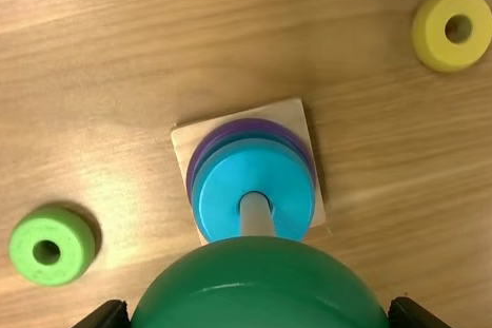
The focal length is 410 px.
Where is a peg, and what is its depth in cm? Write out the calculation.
Location: (254, 214)
Edge pixels: (240, 215), (270, 213)
Apparent size = √((270 - 240)² + (215 - 213)²) = 30 px
True size ≈ 1.3 cm
Depth = focal length × true size / apparent size = 410 × 1.3 / 30 = 17.8 cm
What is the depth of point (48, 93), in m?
0.263
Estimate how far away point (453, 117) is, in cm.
28.1
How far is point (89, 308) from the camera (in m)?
0.299
